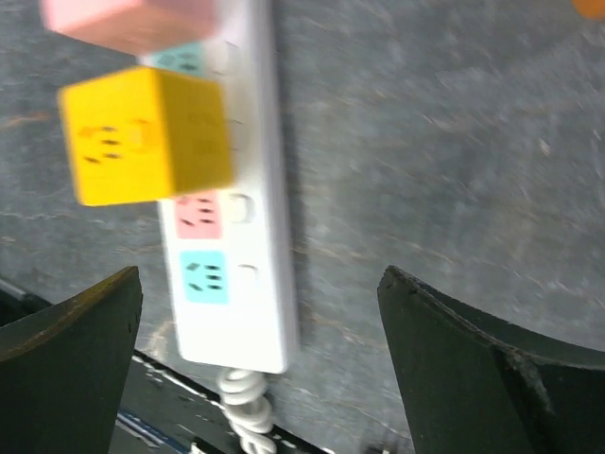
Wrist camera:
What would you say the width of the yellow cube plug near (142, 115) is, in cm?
Around 8.1 cm

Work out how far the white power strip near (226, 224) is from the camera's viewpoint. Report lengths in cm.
Around 24.3 cm

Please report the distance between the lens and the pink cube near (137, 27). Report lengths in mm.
Around 204 mm

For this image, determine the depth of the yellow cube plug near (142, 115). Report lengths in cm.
Around 18.1 cm

